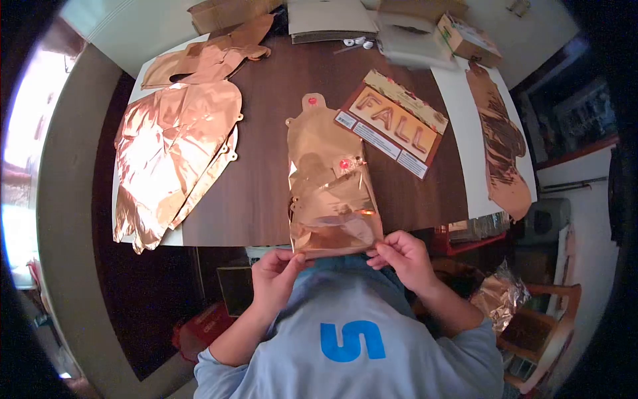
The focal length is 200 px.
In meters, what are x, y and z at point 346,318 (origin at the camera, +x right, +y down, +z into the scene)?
(0.045, 0.172, 0.240)

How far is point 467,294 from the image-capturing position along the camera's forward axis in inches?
23.14

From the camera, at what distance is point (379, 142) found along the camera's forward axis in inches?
13.26

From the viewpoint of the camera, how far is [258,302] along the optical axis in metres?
0.27

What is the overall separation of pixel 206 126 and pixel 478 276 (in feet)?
3.43

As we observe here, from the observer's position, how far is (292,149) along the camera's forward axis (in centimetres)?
34.0

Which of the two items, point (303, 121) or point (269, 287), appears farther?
point (303, 121)

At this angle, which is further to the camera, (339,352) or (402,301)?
(402,301)

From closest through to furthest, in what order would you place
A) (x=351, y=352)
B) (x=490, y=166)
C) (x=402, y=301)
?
(x=351, y=352) < (x=402, y=301) < (x=490, y=166)

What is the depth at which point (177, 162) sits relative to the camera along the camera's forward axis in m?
0.34

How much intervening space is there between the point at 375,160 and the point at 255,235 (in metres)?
0.24

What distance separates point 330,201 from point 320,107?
0.17m

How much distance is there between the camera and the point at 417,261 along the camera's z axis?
0.27 meters

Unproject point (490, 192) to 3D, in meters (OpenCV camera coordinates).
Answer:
(0.391, -0.003, 0.326)

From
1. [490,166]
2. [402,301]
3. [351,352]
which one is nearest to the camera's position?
[351,352]

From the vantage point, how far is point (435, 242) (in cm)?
64.3

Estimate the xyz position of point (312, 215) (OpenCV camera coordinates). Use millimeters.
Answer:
(-2, 35, 314)

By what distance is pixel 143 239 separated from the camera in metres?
0.32

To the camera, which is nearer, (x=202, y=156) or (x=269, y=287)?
(x=269, y=287)

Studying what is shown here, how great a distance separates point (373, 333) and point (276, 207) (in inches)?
9.48

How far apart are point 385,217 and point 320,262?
0.20 m

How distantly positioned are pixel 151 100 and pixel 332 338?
25.40 inches

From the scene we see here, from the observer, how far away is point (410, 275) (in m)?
0.27
